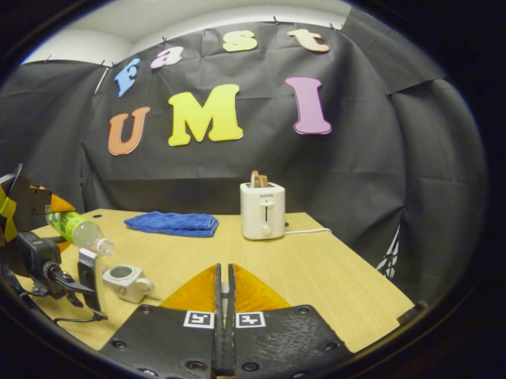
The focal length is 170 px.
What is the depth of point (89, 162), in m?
0.871
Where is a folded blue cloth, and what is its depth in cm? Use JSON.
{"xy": [172, 223], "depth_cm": 59.6}
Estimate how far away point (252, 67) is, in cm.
63.6
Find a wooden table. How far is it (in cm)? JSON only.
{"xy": [312, 276], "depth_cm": 26.9}
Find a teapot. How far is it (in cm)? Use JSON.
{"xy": [126, 279], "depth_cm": 19.3}
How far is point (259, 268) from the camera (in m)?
0.333
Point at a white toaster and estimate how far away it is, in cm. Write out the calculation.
Location: (262, 209)
Edges: (240, 211), (284, 211)
Apparent size = 284 - 240 = 44 px
Actual size ≈ 12.6 cm
Depth = focal length × actual size / apparent size = 170 × 12.6 / 44 = 48.7 cm
